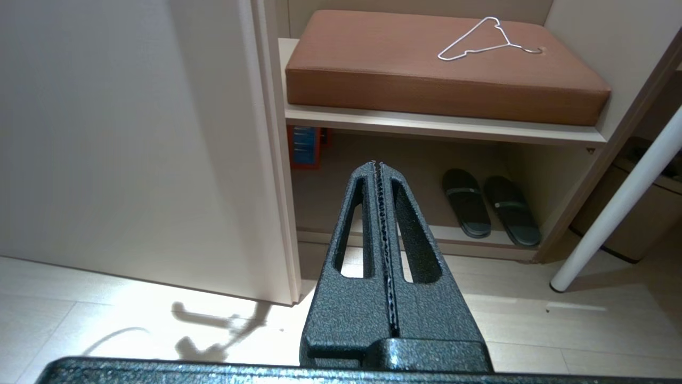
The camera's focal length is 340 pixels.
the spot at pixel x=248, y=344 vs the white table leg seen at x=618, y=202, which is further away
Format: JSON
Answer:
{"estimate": "spot at pixel x=248, y=344"}
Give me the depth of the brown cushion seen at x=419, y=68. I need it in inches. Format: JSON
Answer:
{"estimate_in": 28.9}
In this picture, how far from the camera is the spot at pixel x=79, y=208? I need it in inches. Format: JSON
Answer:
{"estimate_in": 29.8}
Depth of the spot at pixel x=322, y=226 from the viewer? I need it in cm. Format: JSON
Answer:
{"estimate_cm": 102.1}
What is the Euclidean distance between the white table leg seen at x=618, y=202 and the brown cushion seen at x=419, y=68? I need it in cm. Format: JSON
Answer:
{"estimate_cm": 49.8}
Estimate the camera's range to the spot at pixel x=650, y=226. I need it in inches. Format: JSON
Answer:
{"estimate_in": 35.6}
